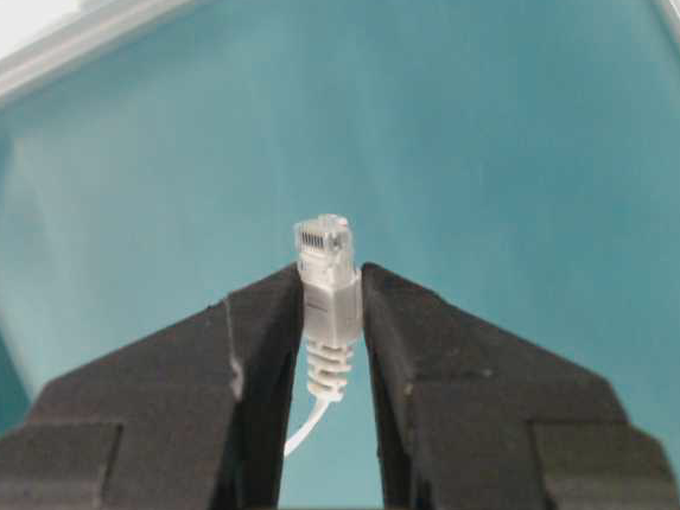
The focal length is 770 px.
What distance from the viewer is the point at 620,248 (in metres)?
0.226

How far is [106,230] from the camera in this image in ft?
0.773

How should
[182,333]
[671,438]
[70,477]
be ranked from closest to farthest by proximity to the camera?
[70,477] → [182,333] → [671,438]

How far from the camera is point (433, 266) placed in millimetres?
229

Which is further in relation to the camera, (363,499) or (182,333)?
(363,499)

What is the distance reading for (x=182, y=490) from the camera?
0.069m

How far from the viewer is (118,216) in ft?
0.773

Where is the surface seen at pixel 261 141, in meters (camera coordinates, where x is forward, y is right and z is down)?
(0.233, -0.024, -0.034)

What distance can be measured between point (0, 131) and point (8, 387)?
0.258ft

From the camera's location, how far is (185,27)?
0.771 ft

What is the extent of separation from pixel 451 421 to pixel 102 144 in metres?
0.185

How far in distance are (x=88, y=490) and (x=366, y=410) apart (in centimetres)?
16.4

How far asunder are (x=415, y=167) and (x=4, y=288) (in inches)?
5.16

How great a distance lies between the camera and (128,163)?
236mm

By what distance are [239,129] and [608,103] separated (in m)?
0.110

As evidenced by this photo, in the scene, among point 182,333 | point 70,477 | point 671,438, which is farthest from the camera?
point 671,438

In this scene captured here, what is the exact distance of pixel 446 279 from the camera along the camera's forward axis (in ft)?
0.750

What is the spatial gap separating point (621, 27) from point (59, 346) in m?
0.193

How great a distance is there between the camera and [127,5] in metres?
0.220

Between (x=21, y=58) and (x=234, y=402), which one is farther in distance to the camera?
(x=21, y=58)

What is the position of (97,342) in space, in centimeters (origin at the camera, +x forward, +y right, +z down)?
(23.5, -7.4, 2.7)

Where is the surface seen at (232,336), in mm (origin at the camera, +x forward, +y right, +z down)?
(101, -14, 11)
